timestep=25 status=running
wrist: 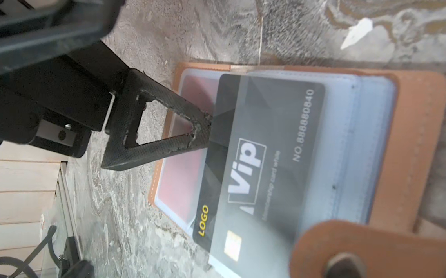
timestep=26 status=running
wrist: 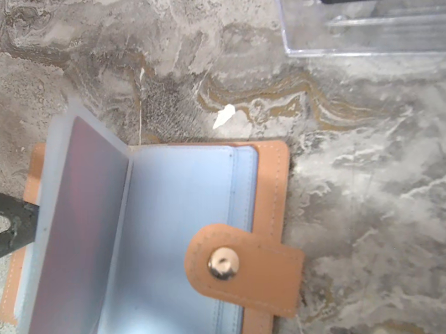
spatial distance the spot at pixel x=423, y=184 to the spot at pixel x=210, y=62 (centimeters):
10.4
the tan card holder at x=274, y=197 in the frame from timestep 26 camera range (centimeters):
12.5
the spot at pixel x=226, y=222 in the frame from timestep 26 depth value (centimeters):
12.5
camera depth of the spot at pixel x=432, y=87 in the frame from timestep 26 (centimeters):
12.1
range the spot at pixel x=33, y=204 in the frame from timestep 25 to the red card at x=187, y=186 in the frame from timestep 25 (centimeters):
57.6
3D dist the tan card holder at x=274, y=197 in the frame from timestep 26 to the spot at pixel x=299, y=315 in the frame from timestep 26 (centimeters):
4.2
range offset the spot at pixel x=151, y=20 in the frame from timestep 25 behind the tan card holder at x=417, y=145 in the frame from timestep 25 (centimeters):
17.5
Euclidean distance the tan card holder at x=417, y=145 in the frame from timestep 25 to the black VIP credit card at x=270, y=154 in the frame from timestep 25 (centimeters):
5.0
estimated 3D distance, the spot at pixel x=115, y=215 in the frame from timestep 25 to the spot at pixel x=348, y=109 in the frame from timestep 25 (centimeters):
26.2
